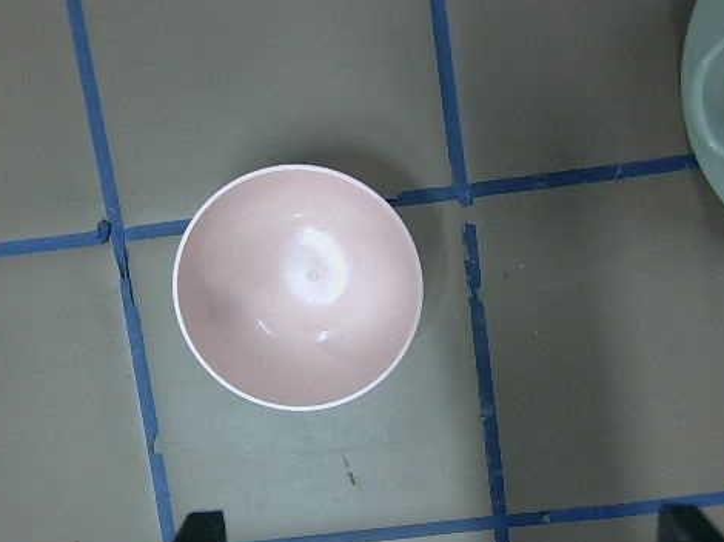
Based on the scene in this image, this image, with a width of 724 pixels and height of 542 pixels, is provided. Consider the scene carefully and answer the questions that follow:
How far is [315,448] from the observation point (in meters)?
0.511

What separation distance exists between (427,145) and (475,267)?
0.292 feet

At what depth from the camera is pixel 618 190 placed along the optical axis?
0.474 meters

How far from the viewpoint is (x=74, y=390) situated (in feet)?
1.691

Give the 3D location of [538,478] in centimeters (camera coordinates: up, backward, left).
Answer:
(-14.7, -50.4, -12.5)

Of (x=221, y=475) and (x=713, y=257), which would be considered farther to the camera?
(x=221, y=475)

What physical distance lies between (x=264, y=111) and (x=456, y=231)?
0.503ft

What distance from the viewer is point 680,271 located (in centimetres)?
47.9

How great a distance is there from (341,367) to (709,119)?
26.0 centimetres

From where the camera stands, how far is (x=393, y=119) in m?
0.477

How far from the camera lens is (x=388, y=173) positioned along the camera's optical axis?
1.581 feet

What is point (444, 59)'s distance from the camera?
470mm

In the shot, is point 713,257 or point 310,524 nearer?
point 713,257

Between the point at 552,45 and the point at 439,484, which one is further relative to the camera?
the point at 439,484

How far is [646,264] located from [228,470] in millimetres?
327

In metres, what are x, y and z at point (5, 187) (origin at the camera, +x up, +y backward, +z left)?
(0.058, -0.499, 0.246)

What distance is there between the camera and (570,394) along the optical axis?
19.46 inches

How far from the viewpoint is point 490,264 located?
486mm

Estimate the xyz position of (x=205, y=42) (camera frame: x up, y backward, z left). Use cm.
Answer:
(15.3, -47.8, 10.4)

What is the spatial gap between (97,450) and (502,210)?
336 mm

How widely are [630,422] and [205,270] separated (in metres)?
0.309
